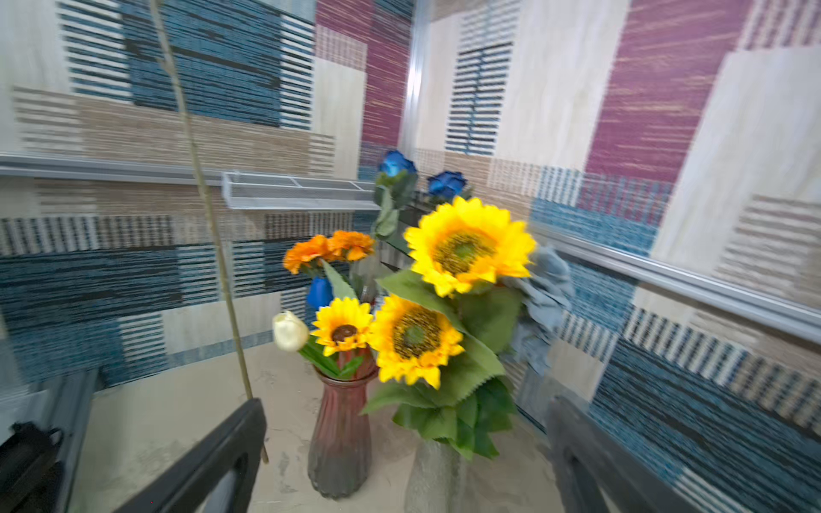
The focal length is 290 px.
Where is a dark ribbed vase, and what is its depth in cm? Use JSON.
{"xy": [340, 442], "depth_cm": 42.3}
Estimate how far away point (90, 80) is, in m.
0.478
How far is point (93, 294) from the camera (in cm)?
56.8
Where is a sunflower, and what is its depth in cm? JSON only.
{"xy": [466, 243], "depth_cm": 24.1}
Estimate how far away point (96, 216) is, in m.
0.536
